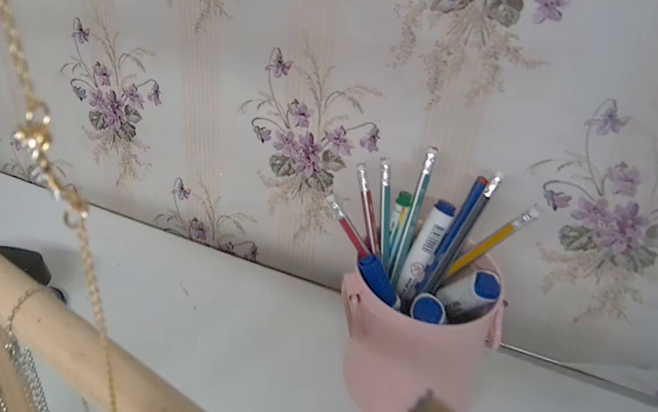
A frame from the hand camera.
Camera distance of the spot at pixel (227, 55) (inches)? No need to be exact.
Roughly 18 in.

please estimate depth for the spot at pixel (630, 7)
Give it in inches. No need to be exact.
Roughly 15 in.

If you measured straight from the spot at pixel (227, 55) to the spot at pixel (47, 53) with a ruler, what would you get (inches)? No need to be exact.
Roughly 8 in.

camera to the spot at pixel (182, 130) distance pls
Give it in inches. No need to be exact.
Roughly 20 in.

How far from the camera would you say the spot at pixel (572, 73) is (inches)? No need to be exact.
Roughly 16 in.

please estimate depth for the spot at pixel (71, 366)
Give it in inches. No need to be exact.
Roughly 6 in.

